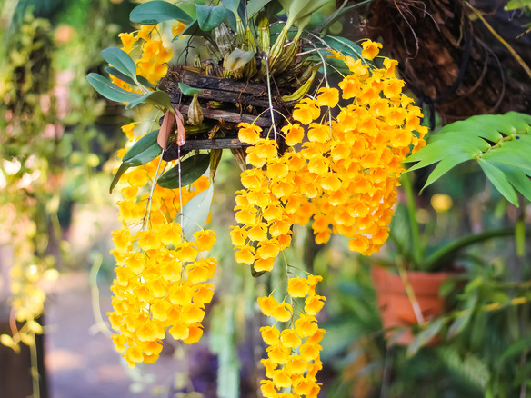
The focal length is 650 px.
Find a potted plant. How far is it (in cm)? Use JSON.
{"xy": [420, 267], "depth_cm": 173.2}
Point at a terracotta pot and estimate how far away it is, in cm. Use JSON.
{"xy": [402, 303], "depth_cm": 167.8}
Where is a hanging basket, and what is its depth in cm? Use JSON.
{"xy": [224, 108], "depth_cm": 90.3}
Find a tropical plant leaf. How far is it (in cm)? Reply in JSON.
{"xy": [510, 151], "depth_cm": 88.8}
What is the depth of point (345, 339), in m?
2.38
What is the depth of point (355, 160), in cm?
84.6
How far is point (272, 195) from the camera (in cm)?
84.1
